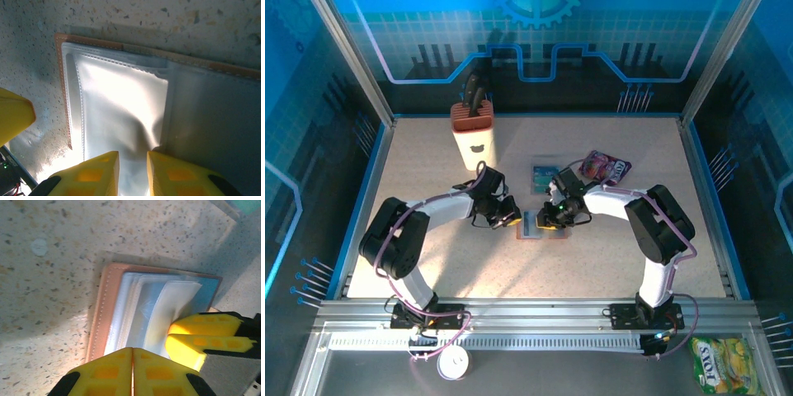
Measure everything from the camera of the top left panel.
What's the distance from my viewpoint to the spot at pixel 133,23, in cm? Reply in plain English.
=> The spot at pixel 133,23 sits about 7.9 centimetres away.
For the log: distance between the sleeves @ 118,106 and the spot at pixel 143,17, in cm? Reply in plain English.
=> Around 4.9 centimetres, point to point.
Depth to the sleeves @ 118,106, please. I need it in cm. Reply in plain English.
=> The depth is 9.4 centimetres.
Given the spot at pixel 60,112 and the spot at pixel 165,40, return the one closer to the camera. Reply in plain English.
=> Closer: the spot at pixel 165,40
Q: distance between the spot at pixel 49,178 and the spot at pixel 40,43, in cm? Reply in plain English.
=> Around 11.9 centimetres.
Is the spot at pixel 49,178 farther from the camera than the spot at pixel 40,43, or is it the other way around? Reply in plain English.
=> It's the spot at pixel 40,43.
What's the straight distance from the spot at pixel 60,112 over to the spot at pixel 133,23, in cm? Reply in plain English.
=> It comes to 11.6 centimetres.
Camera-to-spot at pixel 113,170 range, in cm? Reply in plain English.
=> Around 6.8 centimetres.
